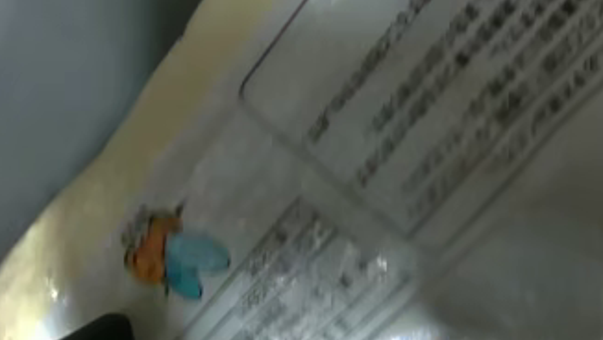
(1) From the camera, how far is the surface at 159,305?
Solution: Roughly 10.4 cm from the viewpoint.
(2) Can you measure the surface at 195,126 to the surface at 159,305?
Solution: 3.0 cm or so.
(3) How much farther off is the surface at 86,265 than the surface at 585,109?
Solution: Roughly 2.8 cm.
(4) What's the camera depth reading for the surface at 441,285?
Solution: It's 9.3 cm away.
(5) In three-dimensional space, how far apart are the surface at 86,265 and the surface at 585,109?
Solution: roughly 8.6 cm
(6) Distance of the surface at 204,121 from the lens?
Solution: About 9.8 cm from the camera.
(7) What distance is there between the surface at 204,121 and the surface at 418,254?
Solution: Roughly 4.0 cm.
